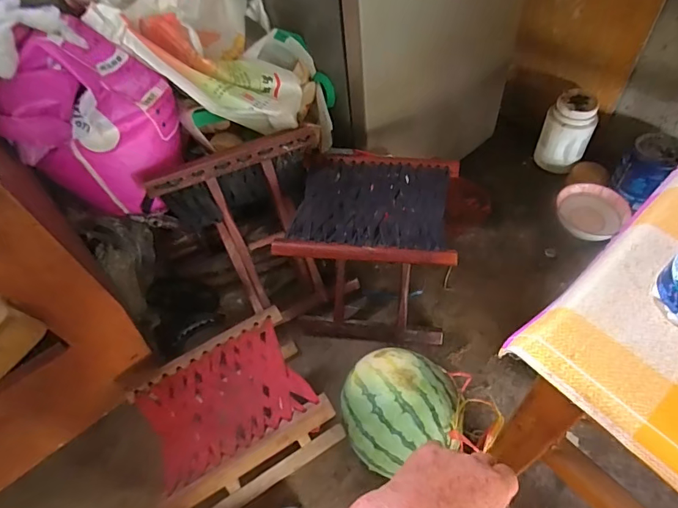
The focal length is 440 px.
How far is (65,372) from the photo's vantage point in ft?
2.283

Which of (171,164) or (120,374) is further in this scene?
(171,164)

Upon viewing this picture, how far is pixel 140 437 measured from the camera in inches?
35.52

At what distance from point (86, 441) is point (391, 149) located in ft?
2.964

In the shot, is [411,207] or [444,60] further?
[444,60]

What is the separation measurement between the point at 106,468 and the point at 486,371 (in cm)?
77.6

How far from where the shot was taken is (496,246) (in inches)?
40.70

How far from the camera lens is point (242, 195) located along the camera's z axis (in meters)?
0.883

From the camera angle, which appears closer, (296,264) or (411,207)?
(411,207)

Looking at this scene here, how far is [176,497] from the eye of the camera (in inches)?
26.02

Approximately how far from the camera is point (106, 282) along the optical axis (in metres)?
0.941

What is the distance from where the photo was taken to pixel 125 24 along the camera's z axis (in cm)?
78.4

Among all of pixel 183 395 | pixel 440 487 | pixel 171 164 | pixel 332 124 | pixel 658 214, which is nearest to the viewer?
pixel 440 487

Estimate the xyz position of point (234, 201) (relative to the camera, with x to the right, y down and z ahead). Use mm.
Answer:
(-204, -105, 884)

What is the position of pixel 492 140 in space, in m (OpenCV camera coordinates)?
(0.471, -0.349, 1.297)

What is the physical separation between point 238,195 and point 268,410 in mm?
412

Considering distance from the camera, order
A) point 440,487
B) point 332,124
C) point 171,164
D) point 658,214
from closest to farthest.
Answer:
point 440,487 < point 658,214 < point 171,164 < point 332,124

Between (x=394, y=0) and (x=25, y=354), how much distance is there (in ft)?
2.674

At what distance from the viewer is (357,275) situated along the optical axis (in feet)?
3.478

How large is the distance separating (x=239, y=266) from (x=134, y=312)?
273mm

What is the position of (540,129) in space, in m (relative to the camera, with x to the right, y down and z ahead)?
(0.578, -0.357, 1.200)

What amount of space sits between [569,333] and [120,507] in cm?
86.4

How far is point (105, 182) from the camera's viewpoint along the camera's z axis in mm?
822
